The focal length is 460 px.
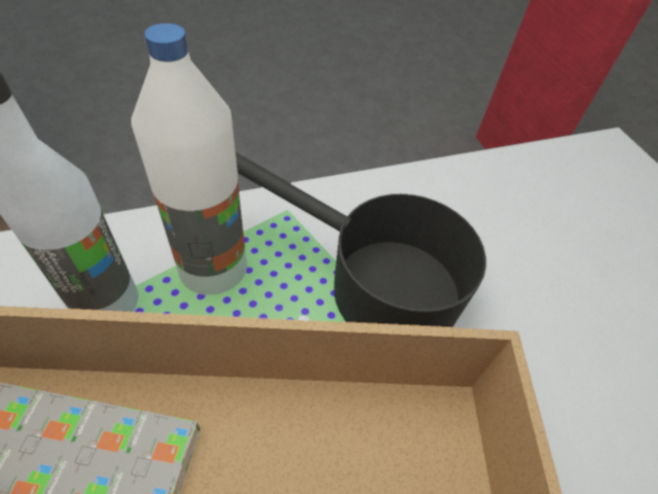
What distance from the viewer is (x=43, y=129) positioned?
2.079 m

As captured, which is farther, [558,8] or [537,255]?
[558,8]

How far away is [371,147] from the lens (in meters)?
2.170

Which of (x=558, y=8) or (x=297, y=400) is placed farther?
(x=558, y=8)

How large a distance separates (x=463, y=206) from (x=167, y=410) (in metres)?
0.495

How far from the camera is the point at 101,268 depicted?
18.59 inches

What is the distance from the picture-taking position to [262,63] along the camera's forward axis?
100.24 inches

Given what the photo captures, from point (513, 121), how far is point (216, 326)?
190.5 centimetres

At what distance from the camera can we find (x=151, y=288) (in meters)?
0.578

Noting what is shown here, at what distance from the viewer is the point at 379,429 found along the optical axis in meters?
0.490

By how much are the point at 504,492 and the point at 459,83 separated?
247.8 cm

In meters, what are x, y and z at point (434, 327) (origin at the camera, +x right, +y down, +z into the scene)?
(0.099, 0.076, 0.437)

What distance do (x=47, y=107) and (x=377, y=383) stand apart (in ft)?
7.529

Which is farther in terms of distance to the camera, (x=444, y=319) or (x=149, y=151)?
(x=444, y=319)

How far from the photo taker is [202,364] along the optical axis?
1.604 ft

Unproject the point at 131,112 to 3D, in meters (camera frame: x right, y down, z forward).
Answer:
(-0.937, -0.635, 2.197)

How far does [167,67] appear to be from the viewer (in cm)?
36.9
